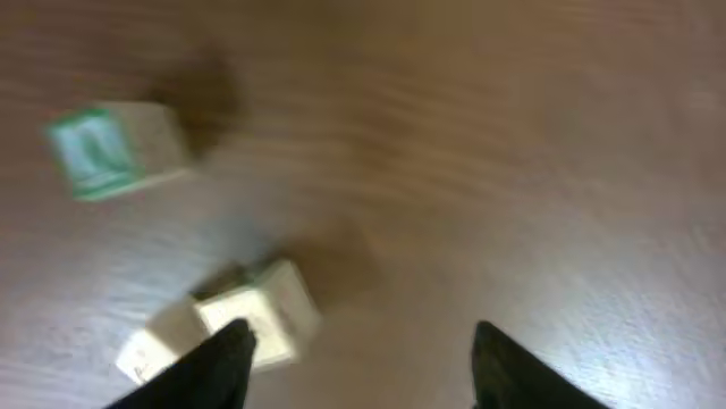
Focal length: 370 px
Please give distance of the spot at pixel 307,276 from the spot at pixel 633,78. (Unit: inches) Reply in plain English. Around 5.6 inches, point to point.
What distance is the spot at pixel 218,39 from the camera at, in inches? Reply in plain English. Approximately 5.8 inches.
What's nearer the camera in this picture, the spot at pixel 633,78 or the spot at pixel 144,244? Reply in plain English. the spot at pixel 633,78
How much distance separates the camera from the spot at pixel 307,276, in inches? Reply in plain English. Roughly 6.4 inches from the viewpoint.
the spot at pixel 76,74 further than 3 inches from cam Yes
